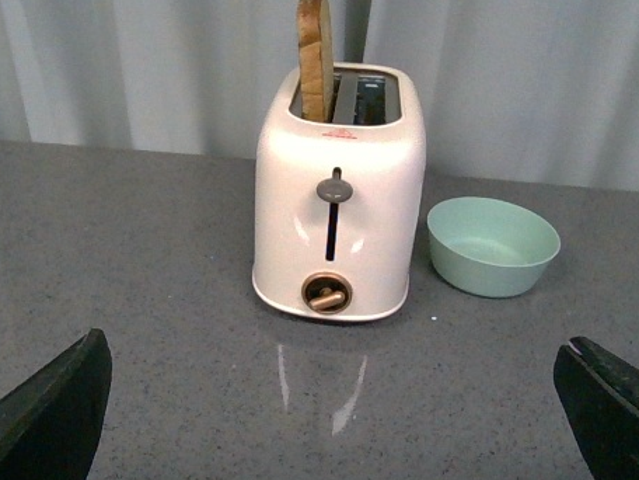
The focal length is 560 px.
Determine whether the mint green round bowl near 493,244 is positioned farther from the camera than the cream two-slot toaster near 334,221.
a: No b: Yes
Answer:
b
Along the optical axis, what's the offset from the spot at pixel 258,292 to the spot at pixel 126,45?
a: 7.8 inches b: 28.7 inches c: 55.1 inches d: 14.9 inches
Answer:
a
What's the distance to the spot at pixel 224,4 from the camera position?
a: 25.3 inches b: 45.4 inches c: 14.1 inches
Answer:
a
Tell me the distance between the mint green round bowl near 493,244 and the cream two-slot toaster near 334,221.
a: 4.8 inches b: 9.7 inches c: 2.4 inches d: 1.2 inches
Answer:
b
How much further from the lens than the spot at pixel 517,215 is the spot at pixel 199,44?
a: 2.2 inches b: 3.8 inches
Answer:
b
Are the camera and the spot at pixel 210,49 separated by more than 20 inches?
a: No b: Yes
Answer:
b
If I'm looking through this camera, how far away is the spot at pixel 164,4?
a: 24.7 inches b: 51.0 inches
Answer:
a
